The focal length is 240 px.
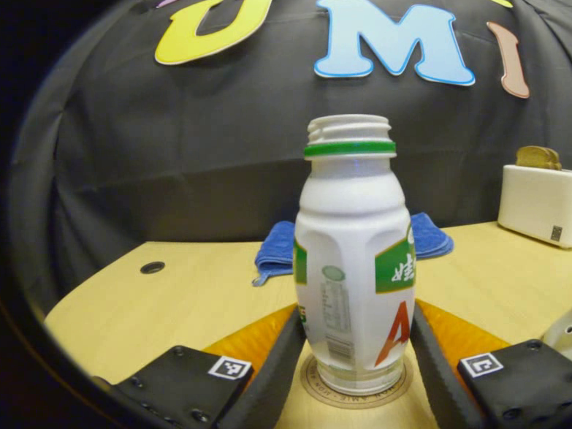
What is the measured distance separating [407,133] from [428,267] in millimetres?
302

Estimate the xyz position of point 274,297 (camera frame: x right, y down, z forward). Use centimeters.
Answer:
(-2.1, 12.6, 30.3)

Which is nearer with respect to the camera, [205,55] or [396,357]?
[396,357]

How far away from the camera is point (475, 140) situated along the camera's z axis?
0.365 meters

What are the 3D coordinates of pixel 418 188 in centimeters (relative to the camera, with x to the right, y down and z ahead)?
(27.3, -6.2, 42.7)

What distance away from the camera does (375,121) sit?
8.1 centimetres

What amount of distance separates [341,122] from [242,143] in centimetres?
40.6

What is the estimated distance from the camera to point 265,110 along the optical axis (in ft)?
1.410

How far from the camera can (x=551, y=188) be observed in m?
0.216

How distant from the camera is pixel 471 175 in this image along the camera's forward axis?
392 millimetres

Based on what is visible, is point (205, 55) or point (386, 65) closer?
point (386, 65)

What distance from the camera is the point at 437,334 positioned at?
0.275 ft

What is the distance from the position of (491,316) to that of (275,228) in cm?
38.8

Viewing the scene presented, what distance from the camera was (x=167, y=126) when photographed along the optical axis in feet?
1.554

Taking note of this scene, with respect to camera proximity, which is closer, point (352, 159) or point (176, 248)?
point (352, 159)

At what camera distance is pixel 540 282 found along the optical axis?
6.37 inches

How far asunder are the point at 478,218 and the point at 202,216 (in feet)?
2.146

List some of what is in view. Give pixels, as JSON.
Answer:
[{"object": "round coaster", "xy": [322, 390]}, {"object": "water bottle", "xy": [351, 259]}]
